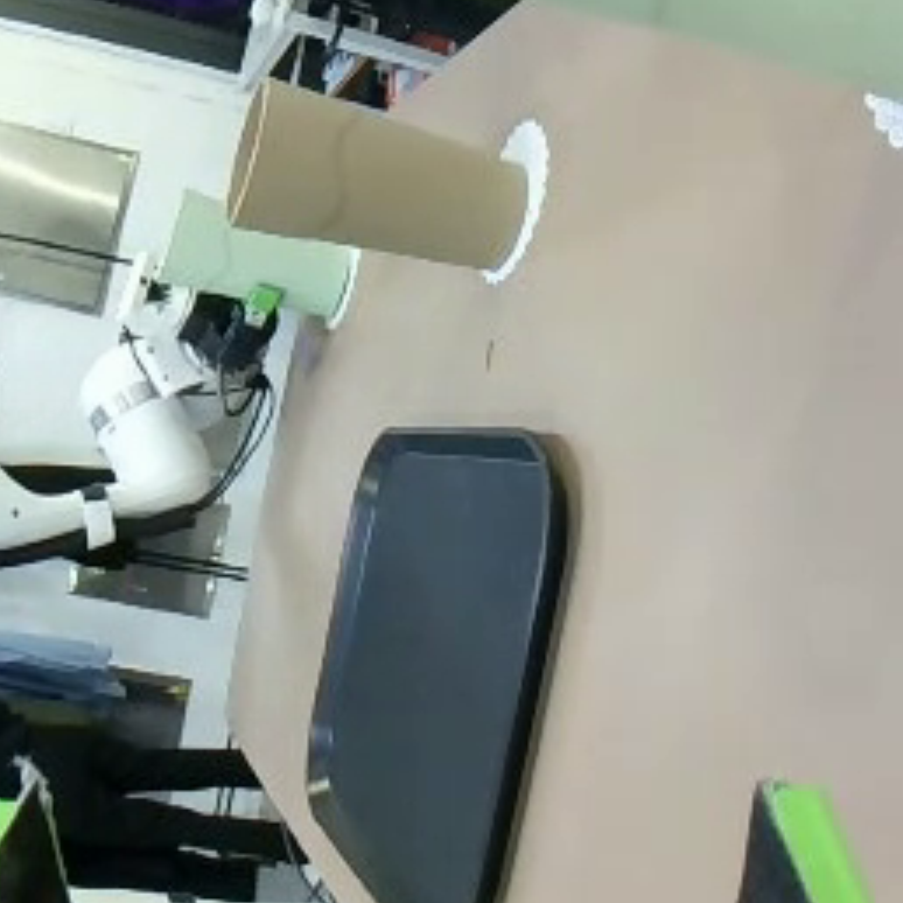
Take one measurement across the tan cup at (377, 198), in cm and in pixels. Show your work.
Actual span: about 7.1 cm
Edges: (367, 245), (396, 119)
Apparent span = sqrt((396 - 367)^2 + (245 - 119)^2) = 129 px
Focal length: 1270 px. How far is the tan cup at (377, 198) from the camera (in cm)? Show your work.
Depth = focal length * actual span / apparent span = 1270 * 7.1 / 129 = 69.9 cm
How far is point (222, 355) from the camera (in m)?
1.205
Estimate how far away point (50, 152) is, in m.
4.372
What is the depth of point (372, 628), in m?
0.808
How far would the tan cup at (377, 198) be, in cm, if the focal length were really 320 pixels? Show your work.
Depth = focal length * actual span / apparent span = 320 * 7.1 / 129 = 17.6 cm
